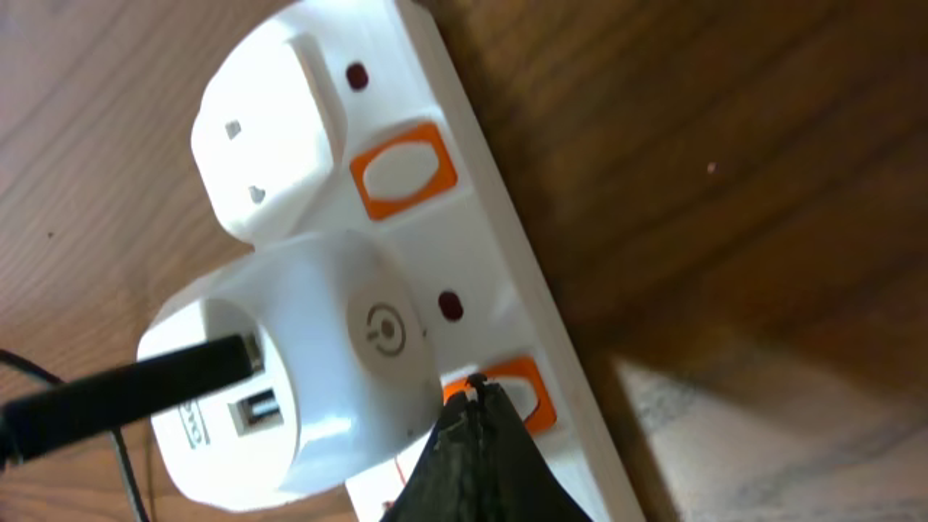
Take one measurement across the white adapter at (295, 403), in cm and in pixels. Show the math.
True span ≈ 4.6 cm
Edges: (239, 260), (329, 486)
Span in the image = sqrt((329 - 239)^2 + (486 - 260)^2) = 243 px
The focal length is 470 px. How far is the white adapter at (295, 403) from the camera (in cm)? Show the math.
Distance = focal length * true span / span in the image = 470 * 4.6 / 243 = 8.9 cm
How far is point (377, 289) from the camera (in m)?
0.088
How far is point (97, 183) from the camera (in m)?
0.221
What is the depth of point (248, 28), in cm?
15.8
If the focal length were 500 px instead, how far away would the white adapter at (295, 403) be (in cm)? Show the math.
Distance = focal length * true span / span in the image = 500 * 4.6 / 243 = 9.5 cm
